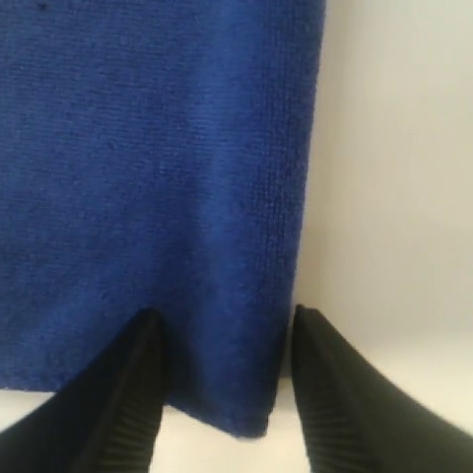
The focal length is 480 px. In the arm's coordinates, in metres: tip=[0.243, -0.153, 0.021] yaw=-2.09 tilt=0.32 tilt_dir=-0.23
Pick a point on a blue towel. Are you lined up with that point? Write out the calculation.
Blue towel: at (107, 150)
Going straight down, the gripper lands at: (227, 343)
Error right in the picture ~ -0.029 m
Error up in the picture ~ 0.047 m
Picture right, in the arm's axes = (cos(yaw), sin(yaw)) = (cos(-2.09), sin(-2.09)) = (-0.496, -0.868)
Picture up, in the arm's axes = (-sin(yaw), cos(yaw)) = (0.868, -0.496)
Move = error right * picture right + error up * picture up = -0.029 * (-0.496, -0.868) + 0.047 * (0.868, -0.496) = (0.055, 0.002) m
New position = tip + move = (0.243, -0.153) + (0.055, 0.002) = (0.298, -0.151) m
Distance to move = sqrt(0.055**2 + 0.002**2) = 0.055 m
Lined up (within 0.02 m)? 0.055 >= 0.02, so no
